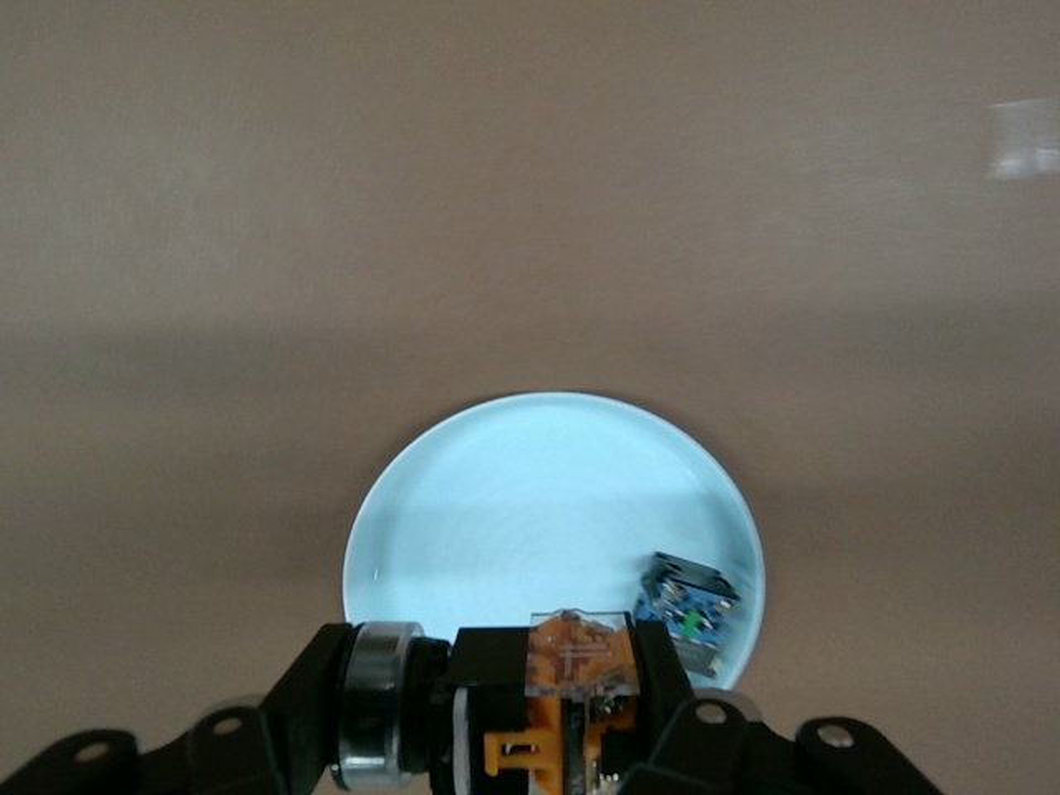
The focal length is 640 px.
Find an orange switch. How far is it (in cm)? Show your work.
Position in the image: (578, 656)
Edges: (525, 681), (631, 727)
Apparent span = √((631 - 525)² + (727 - 681)²) = 116 px
Physical span ≈ 2.3 cm
Distance from the camera = focal length · physical span / apparent span = 640 · 2.3 / 116 = 12.7 cm
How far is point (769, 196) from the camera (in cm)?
26.2
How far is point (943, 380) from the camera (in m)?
0.28
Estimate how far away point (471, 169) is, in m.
0.26
